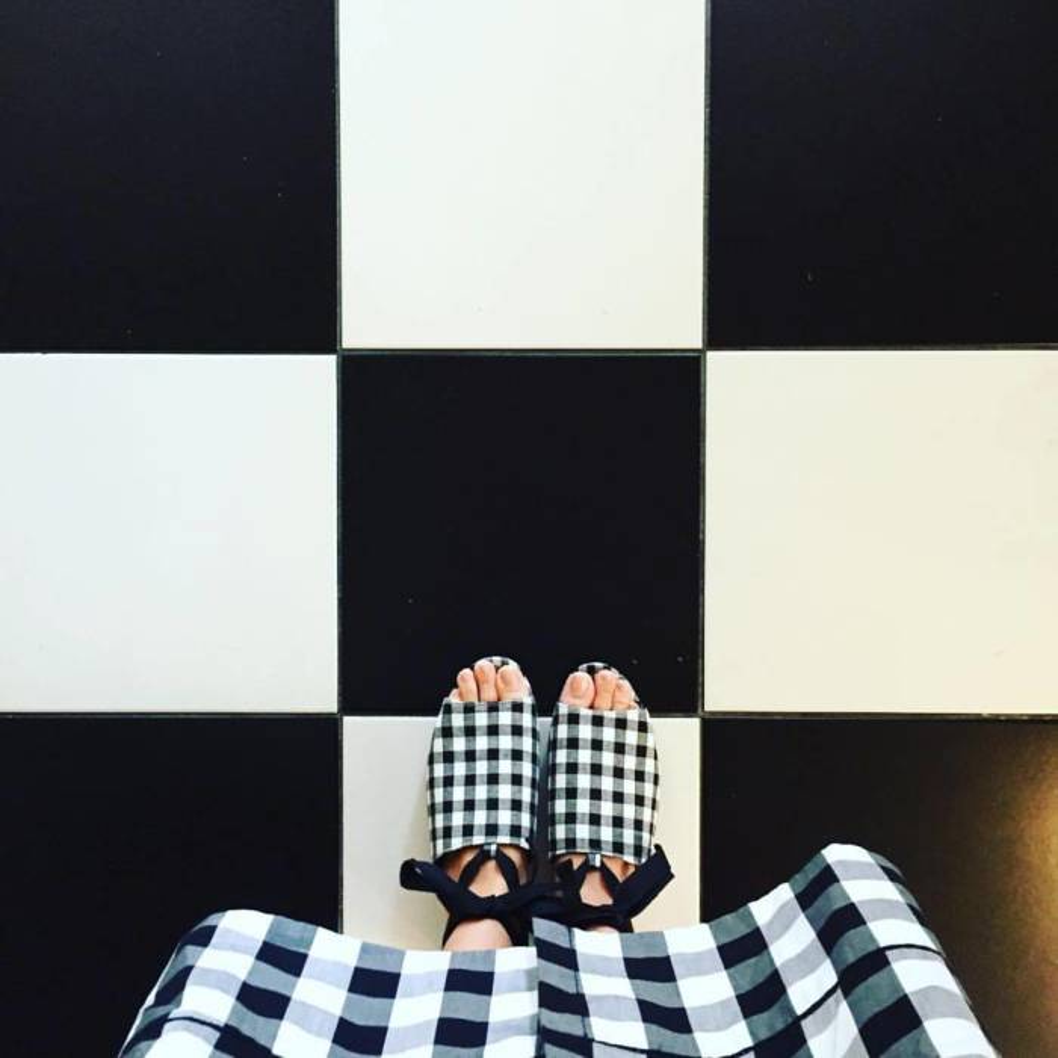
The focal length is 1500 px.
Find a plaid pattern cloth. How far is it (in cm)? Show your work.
Location: (587, 984)
Endpoints: (145, 1002), (949, 972)
Size in the image = √((949 - 145)² + (1002 - 972)²) = 805 px
Actual size ≈ 52.3 cm
Depth = focal length · actual size / size in the image = 1500 · 52.3 / 805 = 97.5 cm
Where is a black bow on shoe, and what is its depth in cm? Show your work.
Location: (475, 903)
Endpoints: (401, 875), (552, 895)
Size in the image = √((552 - 401)² + (895 - 875)²) = 152 px
Actual size ≈ 12.3 cm
Depth = focal length · actual size / size in the image = 1500 · 12.3 / 152 = 121.4 cm
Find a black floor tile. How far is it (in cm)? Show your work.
Location: (519, 523)
Endpoints: (343, 553), (697, 490)
Size in the image = √((697 - 343)² + (553 - 490)²) = 360 px
Actual size ≈ 29.5 cm
Depth = focal length · actual size / size in the image = 1500 · 29.5 / 360 = 122.9 cm
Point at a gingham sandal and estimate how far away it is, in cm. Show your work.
Location: (482, 807)
Endpoints: (476, 916), (488, 659)
Size in the image = √((488 - 476)² + (916 - 659)²) = 257 px
Actual size ≈ 21.0 cm
Depth = focal length · actual size / size in the image = 1500 · 21.0 / 257 = 122.6 cm
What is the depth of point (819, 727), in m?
1.228
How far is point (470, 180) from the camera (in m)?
1.218
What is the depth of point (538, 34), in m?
1.212
